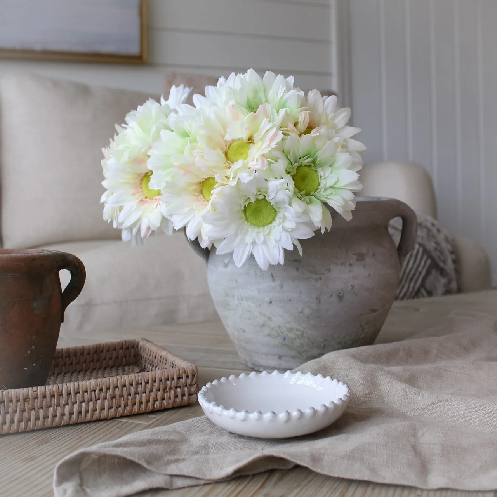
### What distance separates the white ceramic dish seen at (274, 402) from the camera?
0.890 meters

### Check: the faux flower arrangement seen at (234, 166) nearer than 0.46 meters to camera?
No

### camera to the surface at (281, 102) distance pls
0.966 meters

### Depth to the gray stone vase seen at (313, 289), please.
1.017 meters

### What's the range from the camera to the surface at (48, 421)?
0.883 meters

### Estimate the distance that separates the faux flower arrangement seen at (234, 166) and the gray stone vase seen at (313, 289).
0.189 meters

